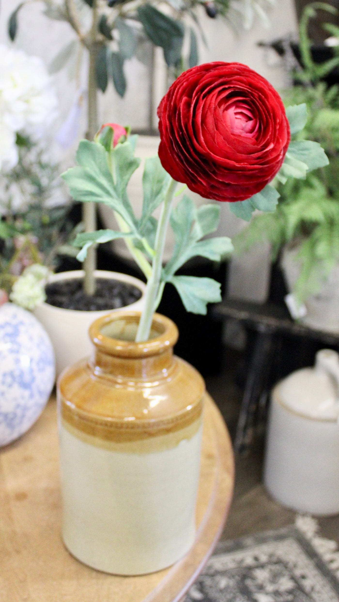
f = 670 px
(1) For a two-finger grasp, how wide is the glazed ceramic bottle seen at <130, 448>?
Solution: about 97 mm
(2) Estimate the actual length of the glazed ceramic bottle seen at <130, 448>.
Solution: about 185 mm
(3) Give your best guess for how wide the green stem seen at <156, 267> is.
Solution: about 7 mm
(4) I want to know how far the glazed ceramic bottle seen at <130, 448> is from the green stem seen at <156, 267>.
Solution: about 125 mm
